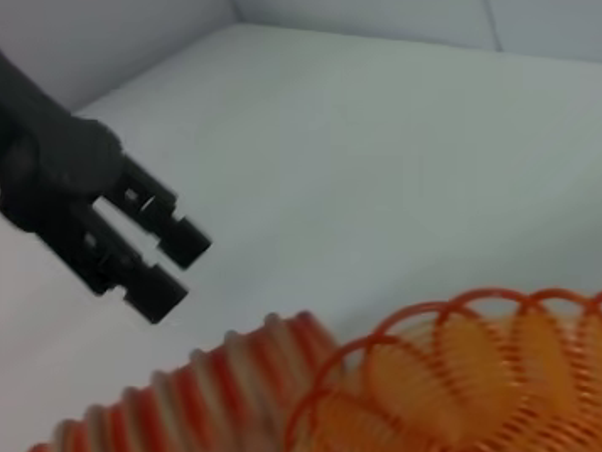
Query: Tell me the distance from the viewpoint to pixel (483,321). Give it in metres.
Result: I'd say 0.397 m.
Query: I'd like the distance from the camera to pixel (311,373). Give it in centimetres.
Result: It's roughly 44.1 cm from the lens.
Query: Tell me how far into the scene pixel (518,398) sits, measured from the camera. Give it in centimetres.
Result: I'd estimate 38.7 cm.
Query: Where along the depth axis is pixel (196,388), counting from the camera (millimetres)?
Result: About 449 mm from the camera.
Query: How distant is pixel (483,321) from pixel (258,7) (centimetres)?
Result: Roughly 63.1 cm.
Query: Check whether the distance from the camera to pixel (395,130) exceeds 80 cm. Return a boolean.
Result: False
